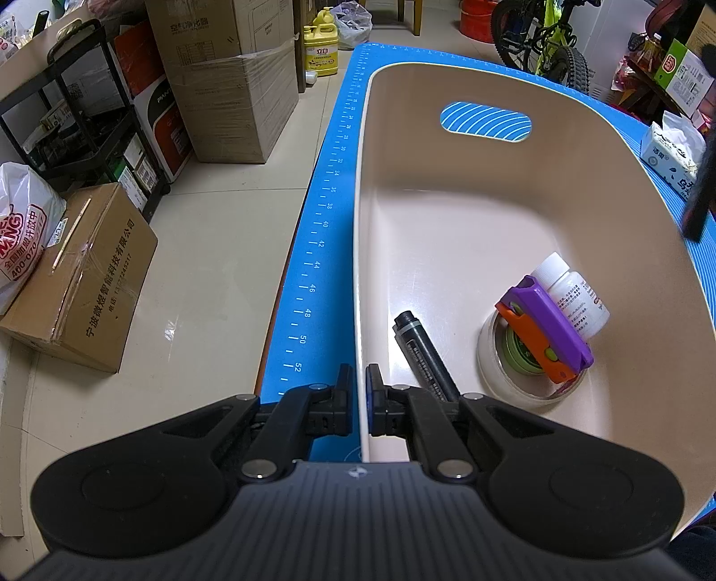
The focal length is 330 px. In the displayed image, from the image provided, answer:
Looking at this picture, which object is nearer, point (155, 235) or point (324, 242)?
point (324, 242)

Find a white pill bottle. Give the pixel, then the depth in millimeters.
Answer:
(572,294), 177 millimeters

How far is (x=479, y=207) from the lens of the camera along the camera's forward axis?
281mm

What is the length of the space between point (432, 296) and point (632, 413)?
182 mm

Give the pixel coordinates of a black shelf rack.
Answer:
(90, 116)

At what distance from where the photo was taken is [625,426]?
6.71 inches

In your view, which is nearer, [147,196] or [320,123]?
[147,196]

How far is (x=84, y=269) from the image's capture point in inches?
20.16

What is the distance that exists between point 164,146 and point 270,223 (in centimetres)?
42.6

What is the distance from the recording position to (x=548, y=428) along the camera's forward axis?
0.215 feet

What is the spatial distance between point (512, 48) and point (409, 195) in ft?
3.09

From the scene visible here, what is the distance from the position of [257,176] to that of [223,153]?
14.2 centimetres

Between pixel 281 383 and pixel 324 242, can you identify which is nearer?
pixel 281 383

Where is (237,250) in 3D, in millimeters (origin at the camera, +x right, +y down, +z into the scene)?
(-303, -104, 803)

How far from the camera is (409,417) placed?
3.55 inches

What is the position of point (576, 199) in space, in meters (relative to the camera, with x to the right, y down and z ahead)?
(0.195, -0.083, 0.244)

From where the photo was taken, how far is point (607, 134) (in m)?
0.19

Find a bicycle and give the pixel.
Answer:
[542, 40]

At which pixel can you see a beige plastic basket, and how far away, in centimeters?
(447, 214), 27.6 centimeters

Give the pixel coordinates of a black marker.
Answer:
(425, 352)

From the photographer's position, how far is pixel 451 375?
0.21m

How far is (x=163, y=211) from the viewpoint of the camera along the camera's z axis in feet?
2.81

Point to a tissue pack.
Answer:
[671,156]
